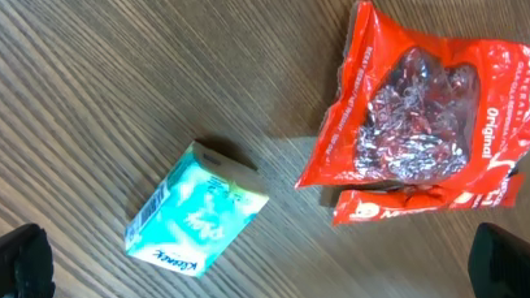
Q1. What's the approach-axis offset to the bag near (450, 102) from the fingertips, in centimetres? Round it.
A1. 13 cm

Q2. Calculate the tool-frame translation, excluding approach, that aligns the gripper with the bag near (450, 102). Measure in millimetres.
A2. 104 mm to the right, then 32 mm down

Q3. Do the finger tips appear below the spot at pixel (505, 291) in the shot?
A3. no

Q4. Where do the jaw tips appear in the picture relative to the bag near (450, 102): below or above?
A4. below

